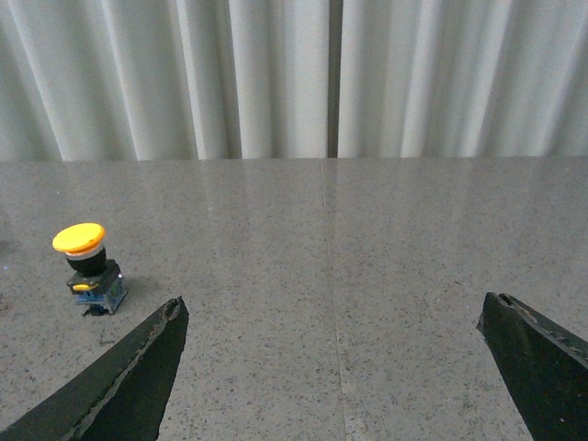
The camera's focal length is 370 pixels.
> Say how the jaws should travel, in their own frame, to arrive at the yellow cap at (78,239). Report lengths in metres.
0.181 m left, 0.086 m down, 0.170 m forward.
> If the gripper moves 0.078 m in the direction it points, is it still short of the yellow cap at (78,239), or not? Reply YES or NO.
YES.
